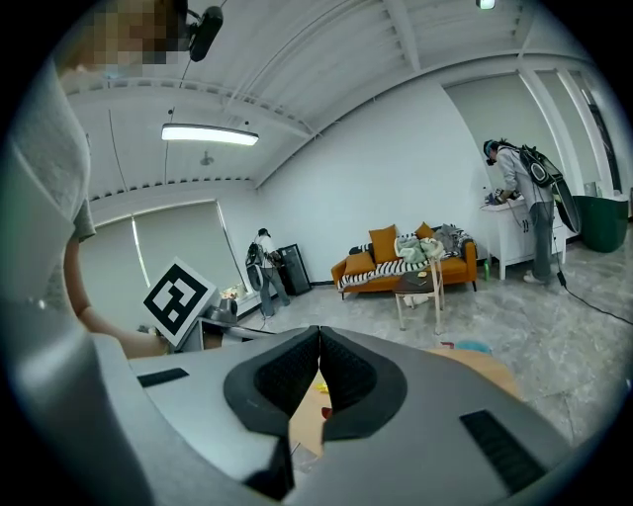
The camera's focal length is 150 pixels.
Give the depth of point <394, 328> relative to the camera. Measure in metres. Answer in JSON. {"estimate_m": 1.22}
Camera-to-point <316, 213> range in metres? Answer in JSON. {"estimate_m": 2.68}
Is it the case that point <254, 303> is closer to the camera than point <364, 286>? Answer in JSON. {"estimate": false}
Which of point <199, 148> or point <265, 139> is the shorter distance from the camera? Answer in JSON. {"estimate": "point <199, 148>"}
